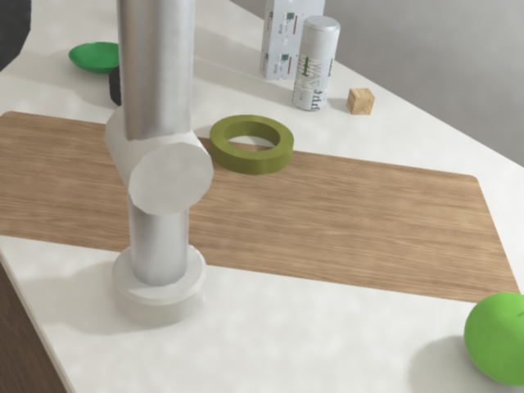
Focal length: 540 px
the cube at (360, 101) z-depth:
32.6 inches.
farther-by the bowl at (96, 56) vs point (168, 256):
17.4 inches.
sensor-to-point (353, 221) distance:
24.9 inches.
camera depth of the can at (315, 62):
30.8 inches.
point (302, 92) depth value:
32.2 inches.
